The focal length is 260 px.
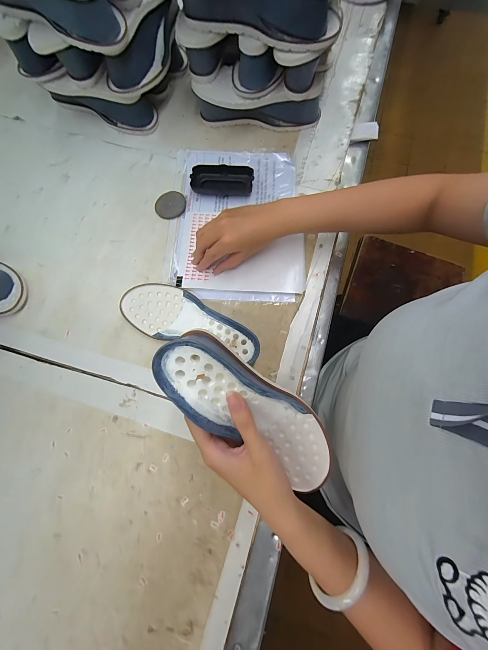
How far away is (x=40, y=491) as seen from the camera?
365 mm

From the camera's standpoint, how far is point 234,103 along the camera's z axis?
1.526 feet

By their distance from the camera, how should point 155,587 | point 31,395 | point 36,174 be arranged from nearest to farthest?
point 155,587, point 31,395, point 36,174

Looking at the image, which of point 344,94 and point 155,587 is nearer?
point 155,587

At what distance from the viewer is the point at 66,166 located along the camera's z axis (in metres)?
0.517

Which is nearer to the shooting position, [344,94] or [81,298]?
[81,298]

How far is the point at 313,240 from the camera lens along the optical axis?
441mm

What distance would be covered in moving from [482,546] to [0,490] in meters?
0.541

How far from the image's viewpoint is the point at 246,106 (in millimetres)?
469

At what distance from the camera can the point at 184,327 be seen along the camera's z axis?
0.400 metres

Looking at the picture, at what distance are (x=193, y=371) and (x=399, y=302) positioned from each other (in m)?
0.648

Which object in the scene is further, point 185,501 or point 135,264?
point 135,264

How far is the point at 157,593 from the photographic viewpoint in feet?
1.077

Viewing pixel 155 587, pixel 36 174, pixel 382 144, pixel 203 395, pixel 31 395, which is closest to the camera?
pixel 203 395

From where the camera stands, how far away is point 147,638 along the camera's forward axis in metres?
0.314

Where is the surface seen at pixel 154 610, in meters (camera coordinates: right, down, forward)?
(-0.113, 0.366, 0.324)

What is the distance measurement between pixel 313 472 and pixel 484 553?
0.573 feet

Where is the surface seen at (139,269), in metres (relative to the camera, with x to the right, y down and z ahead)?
(-0.179, -0.094, 0.453)

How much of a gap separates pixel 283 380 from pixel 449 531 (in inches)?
9.70

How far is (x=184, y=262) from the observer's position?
17.61 inches

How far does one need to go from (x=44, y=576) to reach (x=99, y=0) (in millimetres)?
777

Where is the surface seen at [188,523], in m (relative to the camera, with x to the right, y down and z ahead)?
(-0.075, 0.272, 0.346)

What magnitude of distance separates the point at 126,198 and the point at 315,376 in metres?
0.471
